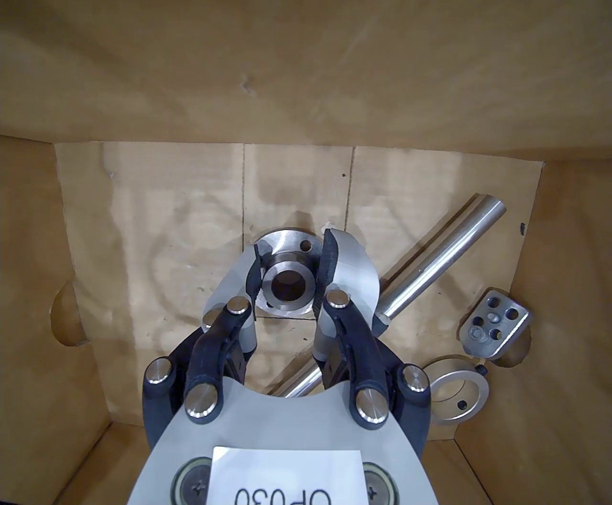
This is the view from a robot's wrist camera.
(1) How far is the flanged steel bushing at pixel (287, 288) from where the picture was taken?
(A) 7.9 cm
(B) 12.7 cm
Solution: B
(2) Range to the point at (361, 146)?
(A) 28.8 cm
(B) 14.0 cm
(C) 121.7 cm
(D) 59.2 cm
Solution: B
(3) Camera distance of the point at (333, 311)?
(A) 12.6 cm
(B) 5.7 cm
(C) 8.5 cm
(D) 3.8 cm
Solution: C
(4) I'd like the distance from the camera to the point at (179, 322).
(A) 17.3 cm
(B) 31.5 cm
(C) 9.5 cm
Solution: A
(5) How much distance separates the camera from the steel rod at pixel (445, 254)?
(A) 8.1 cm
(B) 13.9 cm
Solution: B
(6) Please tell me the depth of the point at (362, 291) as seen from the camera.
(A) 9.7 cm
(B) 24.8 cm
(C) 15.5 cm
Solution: A
